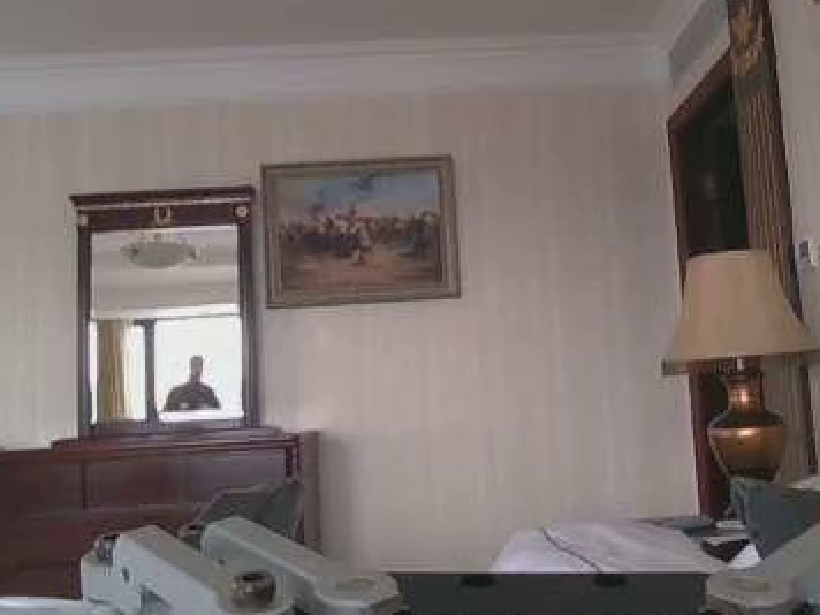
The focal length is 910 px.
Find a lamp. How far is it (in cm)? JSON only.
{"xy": [735, 321], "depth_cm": 240.1}
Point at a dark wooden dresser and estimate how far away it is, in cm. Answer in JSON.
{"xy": [40, 500], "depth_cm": 312.2}
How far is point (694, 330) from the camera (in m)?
2.474
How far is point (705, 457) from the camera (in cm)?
363.3
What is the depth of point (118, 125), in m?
3.803
